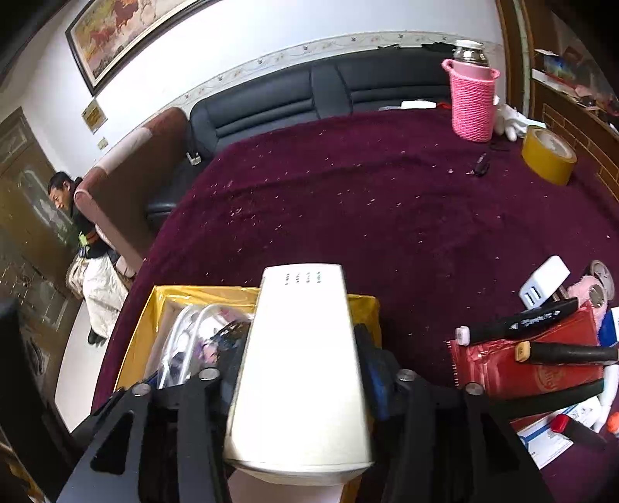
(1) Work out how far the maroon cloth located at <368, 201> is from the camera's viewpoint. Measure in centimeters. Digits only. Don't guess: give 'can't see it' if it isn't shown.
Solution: 26.8
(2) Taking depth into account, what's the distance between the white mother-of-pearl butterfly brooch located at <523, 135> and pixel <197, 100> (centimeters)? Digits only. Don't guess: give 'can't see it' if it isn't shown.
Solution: can't see it
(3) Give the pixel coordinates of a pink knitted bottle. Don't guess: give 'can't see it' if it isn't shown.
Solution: <474, 103>
